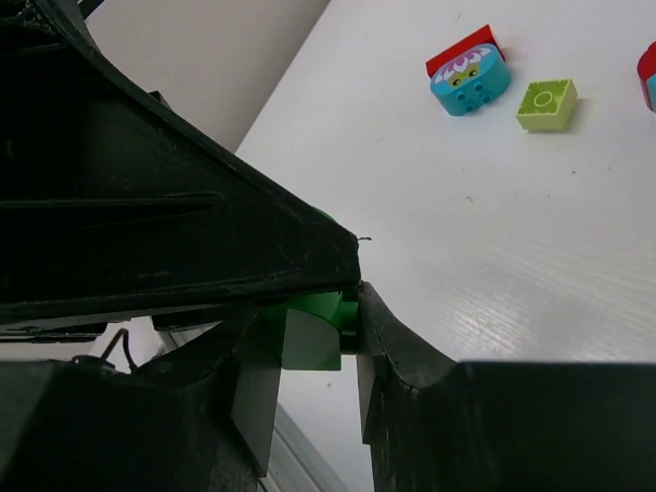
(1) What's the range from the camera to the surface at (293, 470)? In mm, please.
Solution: 355 millimeters
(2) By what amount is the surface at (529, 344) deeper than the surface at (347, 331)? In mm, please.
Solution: 143 millimeters
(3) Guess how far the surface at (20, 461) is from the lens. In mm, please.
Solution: 31 millimeters
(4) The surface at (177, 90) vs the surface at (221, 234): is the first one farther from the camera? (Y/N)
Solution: Y
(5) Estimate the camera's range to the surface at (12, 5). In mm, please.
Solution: 97 millimeters
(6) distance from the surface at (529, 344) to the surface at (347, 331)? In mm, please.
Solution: 192 millimeters
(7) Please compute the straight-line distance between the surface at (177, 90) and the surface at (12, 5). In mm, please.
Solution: 608 millimeters
